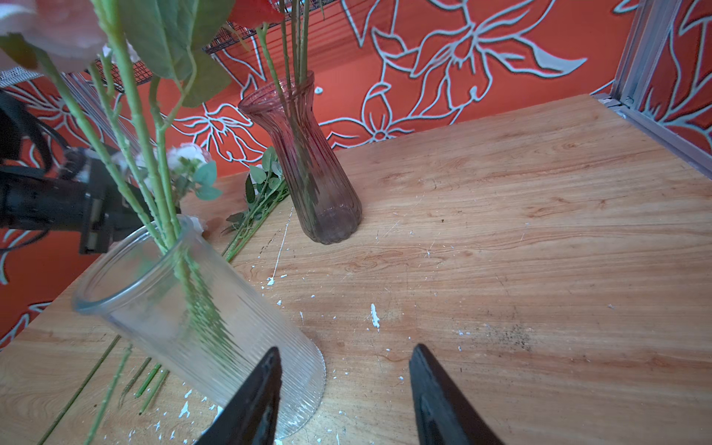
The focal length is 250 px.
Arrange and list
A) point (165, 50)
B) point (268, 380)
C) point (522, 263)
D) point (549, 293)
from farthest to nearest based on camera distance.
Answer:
point (522, 263) → point (549, 293) → point (165, 50) → point (268, 380)

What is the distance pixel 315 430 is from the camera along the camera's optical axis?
23.0 centimetres

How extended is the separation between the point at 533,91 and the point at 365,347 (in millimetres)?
559

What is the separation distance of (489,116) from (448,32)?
18.5 centimetres

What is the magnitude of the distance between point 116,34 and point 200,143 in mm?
736

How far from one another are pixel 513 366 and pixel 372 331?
0.432 feet

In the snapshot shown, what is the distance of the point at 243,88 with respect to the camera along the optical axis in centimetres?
60.7

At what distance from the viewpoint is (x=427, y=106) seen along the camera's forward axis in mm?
554

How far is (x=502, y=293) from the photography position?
0.863 ft

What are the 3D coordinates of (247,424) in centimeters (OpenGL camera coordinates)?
(-2.5, -4.9, -6.2)

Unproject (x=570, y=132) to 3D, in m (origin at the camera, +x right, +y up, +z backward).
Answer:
(0.365, 0.127, -0.407)

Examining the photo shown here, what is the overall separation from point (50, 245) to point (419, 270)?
84.6 centimetres

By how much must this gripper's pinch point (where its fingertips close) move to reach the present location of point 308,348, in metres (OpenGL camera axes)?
(-0.038, -0.074, -0.154)

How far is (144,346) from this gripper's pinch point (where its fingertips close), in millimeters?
130

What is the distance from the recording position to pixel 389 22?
475 millimetres

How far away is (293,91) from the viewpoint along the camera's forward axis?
0.909ft

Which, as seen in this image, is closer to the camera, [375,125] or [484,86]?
[484,86]

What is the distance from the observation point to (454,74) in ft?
1.668

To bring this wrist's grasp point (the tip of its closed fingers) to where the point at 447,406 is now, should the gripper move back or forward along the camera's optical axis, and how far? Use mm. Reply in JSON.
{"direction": "back", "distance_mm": 29}

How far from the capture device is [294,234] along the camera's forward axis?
0.446 m

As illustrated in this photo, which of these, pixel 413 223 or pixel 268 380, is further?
pixel 413 223

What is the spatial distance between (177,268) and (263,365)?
9.2 centimetres

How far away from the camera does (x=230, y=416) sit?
0.063m

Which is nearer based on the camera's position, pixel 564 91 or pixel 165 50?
pixel 165 50

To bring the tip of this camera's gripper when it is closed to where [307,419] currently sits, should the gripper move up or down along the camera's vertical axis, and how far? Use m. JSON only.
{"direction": "down", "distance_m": 0.129}

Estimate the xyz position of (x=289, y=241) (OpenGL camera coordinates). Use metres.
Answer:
(-0.101, -0.043, -0.437)

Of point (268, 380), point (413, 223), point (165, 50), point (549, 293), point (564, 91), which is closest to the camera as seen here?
point (268, 380)
